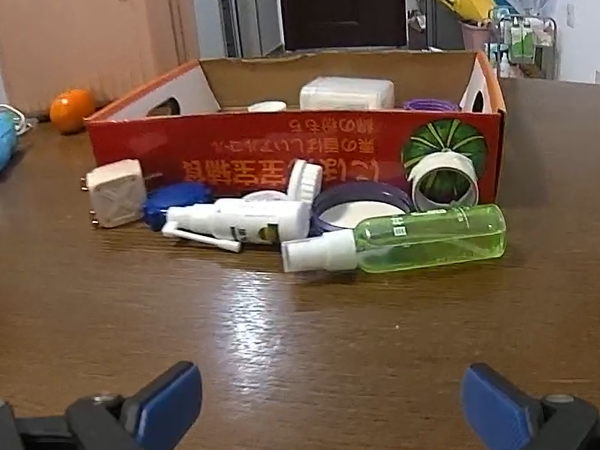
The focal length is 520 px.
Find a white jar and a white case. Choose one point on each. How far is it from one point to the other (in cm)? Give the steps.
White jar: at (442, 179), depth ≈ 32.7 cm
White case: at (347, 94), depth ≈ 48.3 cm
Difference across the image ≈ 11.9 cm
Depth difference = 48.3 - 32.7 = 15.6 cm
Straight-line distance = √(difference across the image² + depth difference²) = √(11.9² + 15.6²) = 19.6 cm
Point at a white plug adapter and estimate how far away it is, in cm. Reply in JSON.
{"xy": [116, 193], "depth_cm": 35.3}
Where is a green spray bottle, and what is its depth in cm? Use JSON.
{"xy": [403, 238], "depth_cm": 27.6}
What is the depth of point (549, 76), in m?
1.901
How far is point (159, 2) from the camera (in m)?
0.585
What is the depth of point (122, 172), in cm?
35.5
